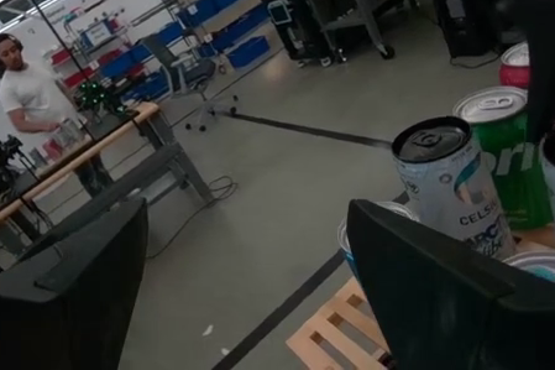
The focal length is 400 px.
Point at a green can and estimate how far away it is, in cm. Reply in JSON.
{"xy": [492, 109], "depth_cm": 33.2}
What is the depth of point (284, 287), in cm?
192.1
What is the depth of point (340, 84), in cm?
358.5
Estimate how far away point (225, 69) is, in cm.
524.9
